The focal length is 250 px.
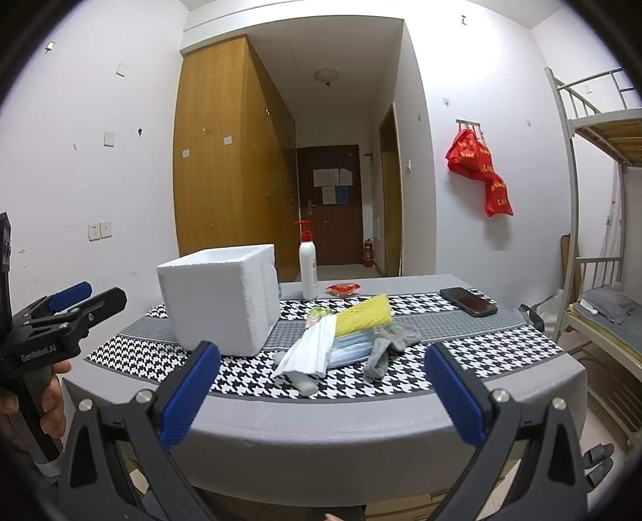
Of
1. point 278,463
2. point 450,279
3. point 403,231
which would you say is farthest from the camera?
point 403,231

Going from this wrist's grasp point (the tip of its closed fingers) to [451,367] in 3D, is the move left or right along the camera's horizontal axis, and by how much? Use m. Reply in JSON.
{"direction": "right", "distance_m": 0.051}

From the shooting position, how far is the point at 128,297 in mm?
1114

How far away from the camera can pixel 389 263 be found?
3.069 m

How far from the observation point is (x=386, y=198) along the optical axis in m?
2.876

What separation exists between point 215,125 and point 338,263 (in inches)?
124.35

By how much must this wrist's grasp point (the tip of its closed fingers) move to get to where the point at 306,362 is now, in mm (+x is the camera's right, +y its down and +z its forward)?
(-22, 83, 185)

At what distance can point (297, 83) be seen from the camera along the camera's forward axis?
2311mm

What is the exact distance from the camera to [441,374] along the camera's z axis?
0.289 ft

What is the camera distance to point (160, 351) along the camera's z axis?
38.4 centimetres

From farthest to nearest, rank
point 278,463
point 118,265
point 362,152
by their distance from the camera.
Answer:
point 362,152, point 118,265, point 278,463

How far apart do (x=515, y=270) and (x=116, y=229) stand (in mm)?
2693

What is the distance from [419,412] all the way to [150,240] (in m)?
1.702

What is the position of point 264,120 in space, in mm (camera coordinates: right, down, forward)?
(-546, -1447, 1976)

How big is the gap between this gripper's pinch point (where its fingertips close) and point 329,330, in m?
0.244

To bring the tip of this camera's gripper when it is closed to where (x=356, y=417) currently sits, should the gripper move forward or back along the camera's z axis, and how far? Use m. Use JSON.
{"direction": "forward", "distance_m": 0.116}

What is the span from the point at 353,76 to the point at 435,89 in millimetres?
1474

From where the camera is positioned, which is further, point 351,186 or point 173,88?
point 351,186

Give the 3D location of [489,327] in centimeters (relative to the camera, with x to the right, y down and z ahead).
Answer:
(33.3, 10.8, 39.7)

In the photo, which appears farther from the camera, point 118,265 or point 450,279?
point 118,265

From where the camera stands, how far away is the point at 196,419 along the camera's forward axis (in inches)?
9.20

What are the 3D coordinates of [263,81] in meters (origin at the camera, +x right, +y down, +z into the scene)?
(-0.569, -1.874, 1.815)

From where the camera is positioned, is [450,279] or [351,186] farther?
[351,186]

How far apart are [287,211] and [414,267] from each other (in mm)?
1831

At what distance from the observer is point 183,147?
4.847 feet

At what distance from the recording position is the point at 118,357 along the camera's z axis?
0.341m

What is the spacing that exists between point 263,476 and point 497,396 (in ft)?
0.965
